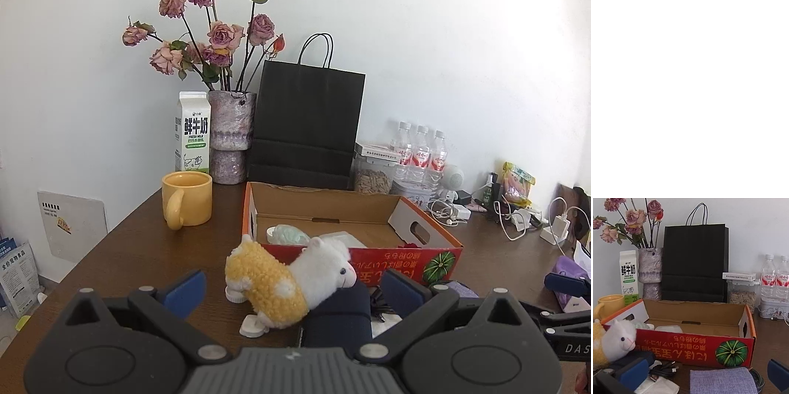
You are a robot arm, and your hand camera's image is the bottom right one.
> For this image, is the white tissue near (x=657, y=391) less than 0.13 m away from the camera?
nope
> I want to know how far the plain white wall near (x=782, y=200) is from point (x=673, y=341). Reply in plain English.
0.699 m
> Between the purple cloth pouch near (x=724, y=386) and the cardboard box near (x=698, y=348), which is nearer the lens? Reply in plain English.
It's the purple cloth pouch.
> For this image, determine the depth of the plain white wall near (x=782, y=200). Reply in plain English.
About 0.622 m from the camera.
